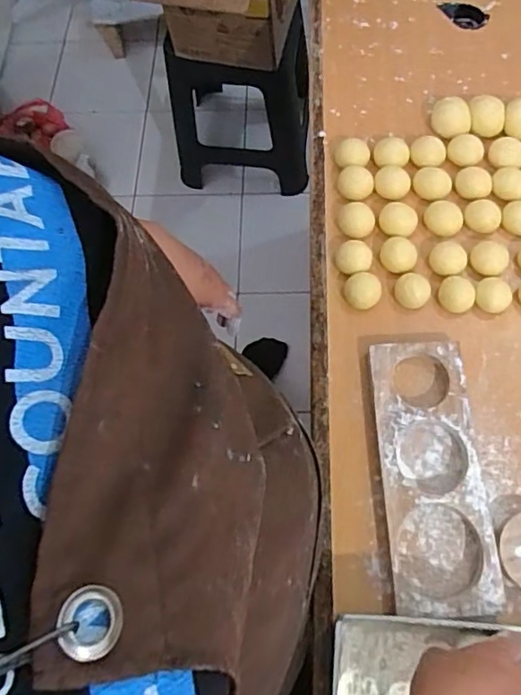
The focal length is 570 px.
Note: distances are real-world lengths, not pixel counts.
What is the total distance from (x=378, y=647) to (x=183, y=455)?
37.3 cm

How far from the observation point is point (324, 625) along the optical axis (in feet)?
1.854

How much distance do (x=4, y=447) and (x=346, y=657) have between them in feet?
1.374

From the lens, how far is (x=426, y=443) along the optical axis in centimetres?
59.2

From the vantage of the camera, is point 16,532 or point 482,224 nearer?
point 16,532

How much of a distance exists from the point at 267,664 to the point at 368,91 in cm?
65.3

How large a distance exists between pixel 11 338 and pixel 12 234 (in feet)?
0.148

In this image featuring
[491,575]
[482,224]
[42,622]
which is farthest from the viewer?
[482,224]

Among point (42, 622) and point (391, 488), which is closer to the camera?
point (42, 622)

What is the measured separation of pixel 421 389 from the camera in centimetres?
60.8

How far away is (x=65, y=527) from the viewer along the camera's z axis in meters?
0.206

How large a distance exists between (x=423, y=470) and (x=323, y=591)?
14.5cm

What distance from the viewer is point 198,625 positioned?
0.217 metres

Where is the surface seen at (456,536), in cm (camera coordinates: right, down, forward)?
(18.9, 17.1, 56.5)

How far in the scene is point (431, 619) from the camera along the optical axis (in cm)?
51.8

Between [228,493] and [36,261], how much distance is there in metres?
0.127

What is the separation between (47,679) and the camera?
18.6 cm

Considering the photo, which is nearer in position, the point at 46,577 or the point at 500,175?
the point at 46,577

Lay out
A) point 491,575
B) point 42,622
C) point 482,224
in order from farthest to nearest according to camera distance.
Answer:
point 482,224 > point 491,575 > point 42,622

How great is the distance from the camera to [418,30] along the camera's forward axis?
0.755m

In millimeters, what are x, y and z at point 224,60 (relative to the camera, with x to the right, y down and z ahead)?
(-70, -581, 1068)

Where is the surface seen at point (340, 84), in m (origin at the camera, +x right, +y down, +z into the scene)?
(0.114, -0.370, 0.737)

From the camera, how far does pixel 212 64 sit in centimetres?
109.4
